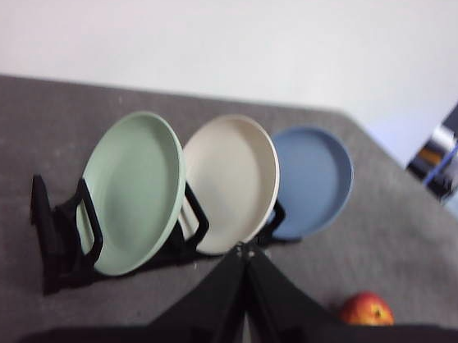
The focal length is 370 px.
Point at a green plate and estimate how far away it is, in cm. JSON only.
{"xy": [135, 171], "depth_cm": 47.9}
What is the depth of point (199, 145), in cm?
56.1
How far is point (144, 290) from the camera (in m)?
0.476
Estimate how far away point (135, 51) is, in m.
0.752
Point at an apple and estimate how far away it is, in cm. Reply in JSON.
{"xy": [364, 309], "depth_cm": 50.7}
